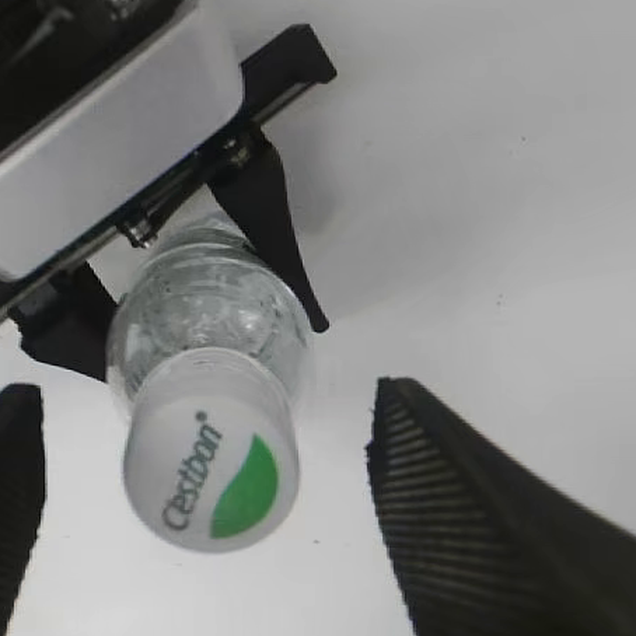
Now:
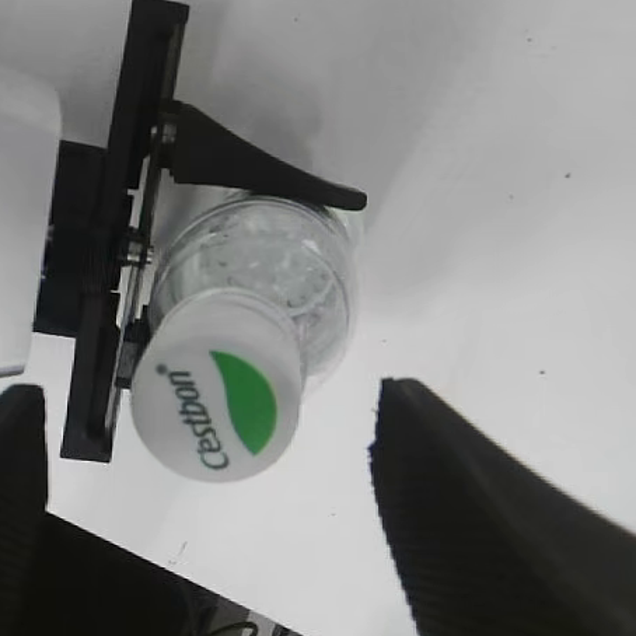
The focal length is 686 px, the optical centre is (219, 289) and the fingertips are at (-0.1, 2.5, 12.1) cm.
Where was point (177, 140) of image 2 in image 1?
[243, 170]
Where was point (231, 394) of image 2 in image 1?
[241, 475]
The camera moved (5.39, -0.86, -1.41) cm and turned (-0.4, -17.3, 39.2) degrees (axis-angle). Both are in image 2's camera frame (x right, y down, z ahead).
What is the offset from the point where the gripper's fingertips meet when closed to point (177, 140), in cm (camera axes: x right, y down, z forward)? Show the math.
Match in image 1: (243, 170)
Lens distortion: small
Corrected for the turn = (243, 170) rotated by (0.4, 17.3, -39.2) degrees = (354, 103)
Disparity in x = 354 - 177 = 177 px
Pixels from centre = 354 - 219 = 135 px
Depth = (focal length * move right - pixels from centre * move ahead) / disparity = (686 * 5.39 - 135 * (-1.41)) / 177 = (3697.54 - (-190.35)) / 177 = 3887.89 / 177 = 22.0 cm
Right of the camera = (x - centre x) * depth / focal length = (177 - 219) * 22.0 / 686 = -1.3 cm
Down from the camera = (y - centre y) * depth / focal length = (140 - 289) * 22.0 / 686 = -4.8 cm
Offset = (right, down, depth) - fingertips = (-1.3, -4.8, 22.0) - (-0.1, 2.5, 12.1) = (-1.2, -7.3, 9.9) cm
If I closed now, would that point be between the fingertips? no
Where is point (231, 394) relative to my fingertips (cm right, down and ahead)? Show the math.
Match in image 1: (241, 475)
Lens distortion: small
Corrected for the turn = (241, 475) rotated by (0.4, 17.3, -39.2) degrees = (565, 353)
Disparity in x = 565 - 231 = 334 px
Pixels from centre = 565 - 219 = 346 px
Depth = (focal length * move right - pixels from centre * move ahead) / disparity = (686 * 5.39 - 346 * (-1.41)) / 334 = (3697.54 - (-487.86)) / 334 = 4185.4 / 334 = 12.5 cm
Right of the camera = (x - centre x) * depth / focal length = (231 - 219) * 12.5 / 686 = 0.2 cm
Down from the camera = (y - centre y) * depth / focal length = (394 - 289) * 12.5 / 686 = 1.9 cm
Offset = (right, down, depth) - fingertips = (0.2, 1.9, 12.5) - (-0.1, 2.5, 12.1) = (0.3, -0.6, 0.4) cm
If I closed now, would that point be between the fingertips? maybe
